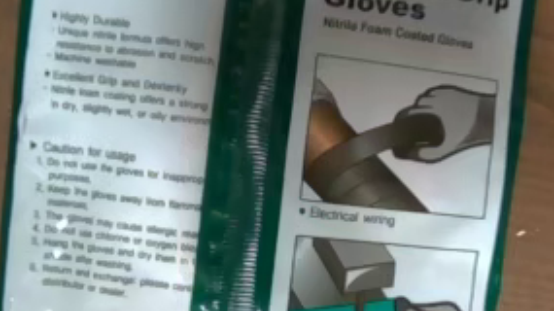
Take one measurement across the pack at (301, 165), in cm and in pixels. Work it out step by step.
Actual size ≈ 13.3 cm
Opposite edges: (13, 139), (510, 185)
Size in the image = √((510 - 13)² + (185 - 139)²) = 499 px
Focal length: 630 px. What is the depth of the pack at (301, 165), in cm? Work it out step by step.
Distance = focal length × actual size / size in the image = 630 × 13.3 / 499 = 16.8 cm
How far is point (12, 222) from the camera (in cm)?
16.3
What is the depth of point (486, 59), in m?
0.173
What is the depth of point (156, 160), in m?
0.160
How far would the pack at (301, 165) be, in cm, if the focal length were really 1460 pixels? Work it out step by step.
Distance = focal length × actual size / size in the image = 1460 × 13.3 / 499 = 38.9 cm
